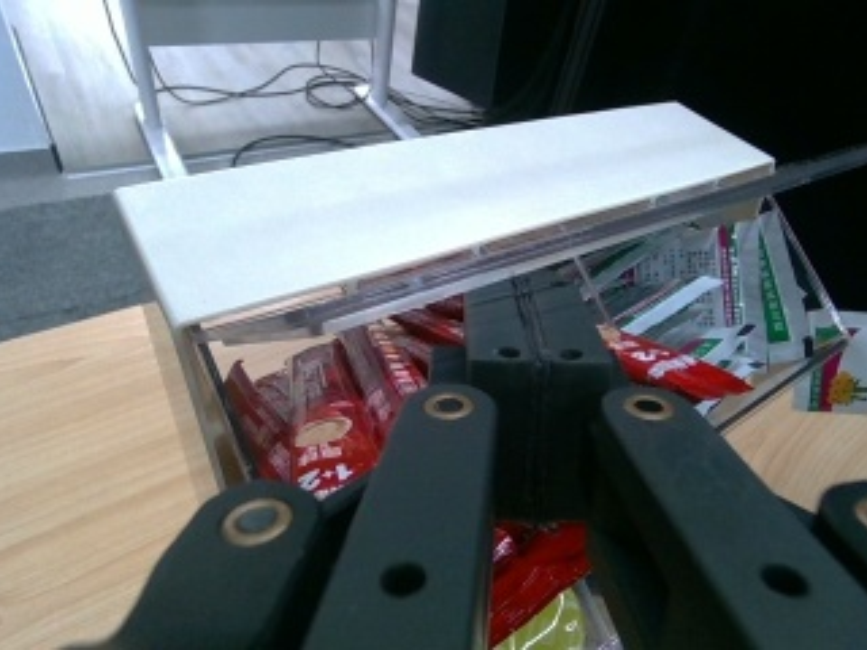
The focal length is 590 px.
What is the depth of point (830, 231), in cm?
109.2
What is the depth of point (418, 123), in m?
2.135
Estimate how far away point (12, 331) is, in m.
1.169
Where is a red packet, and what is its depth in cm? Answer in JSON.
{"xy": [334, 453], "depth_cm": 14.6}
